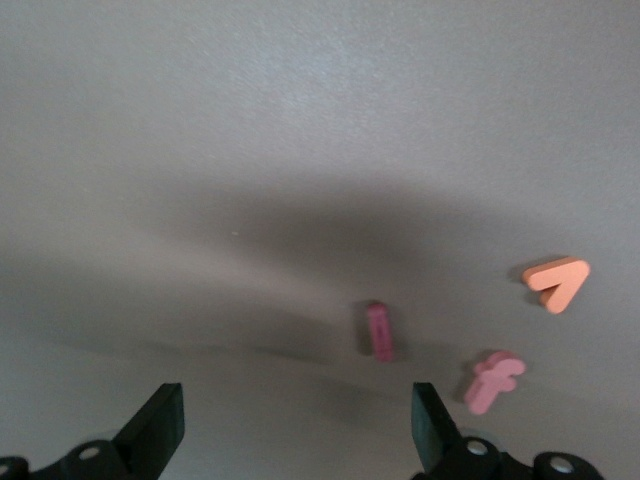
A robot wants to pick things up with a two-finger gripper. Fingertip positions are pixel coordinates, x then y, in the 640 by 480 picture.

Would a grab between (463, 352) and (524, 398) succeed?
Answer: Yes

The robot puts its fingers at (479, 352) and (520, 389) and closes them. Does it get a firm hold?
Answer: Yes

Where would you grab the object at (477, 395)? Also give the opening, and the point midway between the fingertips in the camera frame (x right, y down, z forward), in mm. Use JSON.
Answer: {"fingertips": [[447, 339], [538, 411]], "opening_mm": 62, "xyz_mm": [82, 64, 186]}

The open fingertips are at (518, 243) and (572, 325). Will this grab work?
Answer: Yes

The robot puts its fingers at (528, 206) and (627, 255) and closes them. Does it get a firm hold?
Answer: No

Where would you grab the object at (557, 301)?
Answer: [[502, 247], [595, 306]]

